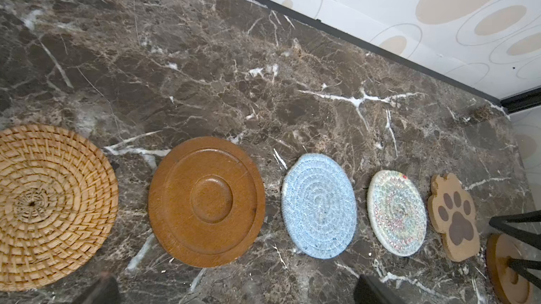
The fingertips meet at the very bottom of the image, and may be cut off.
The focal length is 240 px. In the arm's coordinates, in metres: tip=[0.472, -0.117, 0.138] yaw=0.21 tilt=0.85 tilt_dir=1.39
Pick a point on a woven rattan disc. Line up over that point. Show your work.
Woven rattan disc: at (20, 213)
Spot straight below the gripper: (179, 262)
Gap right in the image: about -0.110 m
Gap up in the image: about 0.034 m
Image right, in the arm's axes = (cos(yaw), sin(yaw)) = (cos(0.21), sin(0.21)) = (0.978, 0.208)
Image up, in the arm's axes = (-sin(yaw), cos(yaw)) = (-0.208, 0.978)
Move = gap right * image right + gap up * image up = -0.110 * (0.978, 0.208) + 0.034 * (-0.208, 0.978) = (-0.115, 0.010) m
Goal = tip + move = (0.472, -0.117) + (-0.115, 0.010) = (0.357, -0.107) m
Length of the move = sqrt((-0.115)^2 + 0.010^2) = 0.115 m
Lined up before the move (within 0.02 m)? 0.115 >= 0.02, so no
